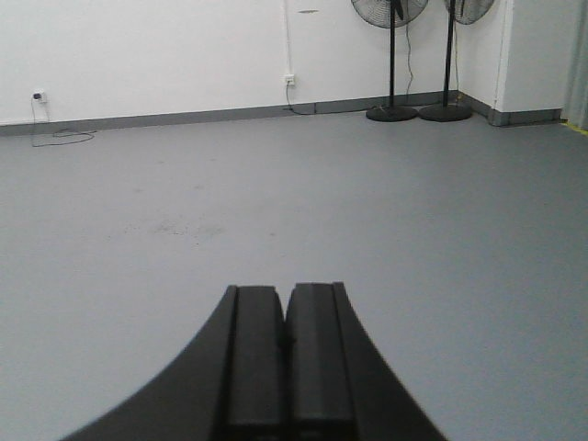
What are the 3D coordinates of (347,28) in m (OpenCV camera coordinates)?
(0.492, -1.318, 3.482)

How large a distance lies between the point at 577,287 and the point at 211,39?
294.3cm

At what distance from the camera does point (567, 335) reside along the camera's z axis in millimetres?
1313

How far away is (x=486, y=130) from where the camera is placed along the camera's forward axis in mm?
3008

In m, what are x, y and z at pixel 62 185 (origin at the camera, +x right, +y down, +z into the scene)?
(-1.310, -0.090, 2.713)

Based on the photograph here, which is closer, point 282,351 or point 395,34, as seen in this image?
point 282,351

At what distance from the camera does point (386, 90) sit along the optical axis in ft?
12.071

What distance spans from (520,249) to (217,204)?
137.3cm

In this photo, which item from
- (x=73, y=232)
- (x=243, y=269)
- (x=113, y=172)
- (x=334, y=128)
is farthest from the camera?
(x=334, y=128)

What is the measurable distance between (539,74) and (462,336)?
227.9 centimetres

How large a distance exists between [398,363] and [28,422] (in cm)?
99.0

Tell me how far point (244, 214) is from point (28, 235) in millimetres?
1019

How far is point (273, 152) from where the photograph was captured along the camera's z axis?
9.663 feet

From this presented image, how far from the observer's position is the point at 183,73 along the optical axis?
3617mm

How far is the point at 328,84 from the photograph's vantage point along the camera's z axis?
3.662 m

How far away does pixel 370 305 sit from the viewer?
59.02 inches

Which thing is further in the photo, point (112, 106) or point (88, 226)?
point (112, 106)

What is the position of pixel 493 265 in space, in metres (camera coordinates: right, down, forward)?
(0.763, 0.235, 1.655)

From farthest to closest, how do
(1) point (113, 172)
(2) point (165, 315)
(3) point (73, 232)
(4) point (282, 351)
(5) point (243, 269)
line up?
(1) point (113, 172) > (3) point (73, 232) > (5) point (243, 269) > (2) point (165, 315) > (4) point (282, 351)

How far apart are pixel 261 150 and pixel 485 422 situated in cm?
221.0

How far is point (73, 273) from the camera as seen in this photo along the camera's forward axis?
1819mm

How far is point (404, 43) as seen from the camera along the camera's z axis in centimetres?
349.5

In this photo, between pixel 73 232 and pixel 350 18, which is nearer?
pixel 73 232
